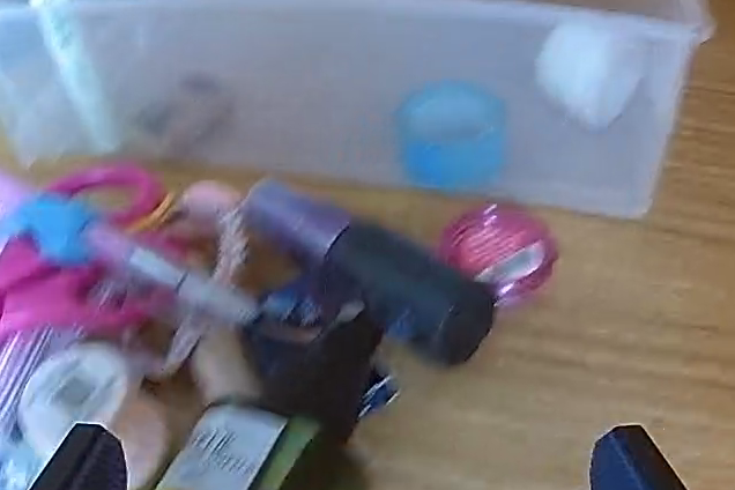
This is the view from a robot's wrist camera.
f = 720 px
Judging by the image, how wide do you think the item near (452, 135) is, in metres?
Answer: Approximately 0.035 meters.
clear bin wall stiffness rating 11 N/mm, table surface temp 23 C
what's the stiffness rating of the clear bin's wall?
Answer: The clear bin's wall is rated at 11 N/mm.
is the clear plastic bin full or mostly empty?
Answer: Mostly empty
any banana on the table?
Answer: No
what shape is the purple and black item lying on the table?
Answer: It's a cylinder.
